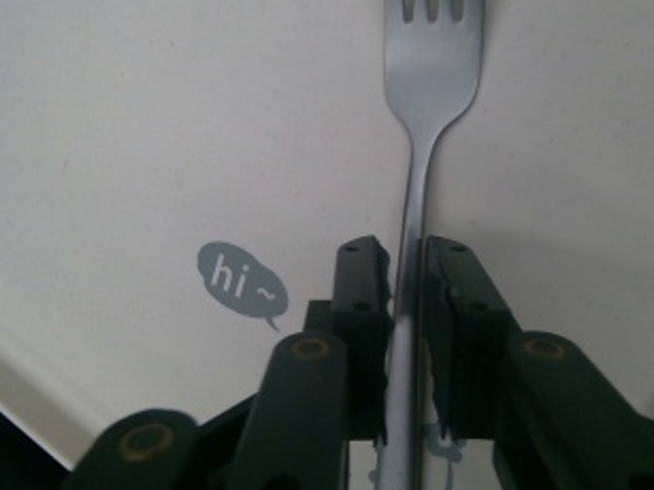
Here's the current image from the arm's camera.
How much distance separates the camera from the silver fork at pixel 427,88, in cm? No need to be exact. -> The silver fork at pixel 427,88 sits about 11 cm away.
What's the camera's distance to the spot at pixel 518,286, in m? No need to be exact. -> Approximately 0.11 m.
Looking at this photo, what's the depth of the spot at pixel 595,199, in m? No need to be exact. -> Maybe 0.10 m.
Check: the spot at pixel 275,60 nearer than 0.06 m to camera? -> nope
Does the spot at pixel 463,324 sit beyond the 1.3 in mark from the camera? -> yep
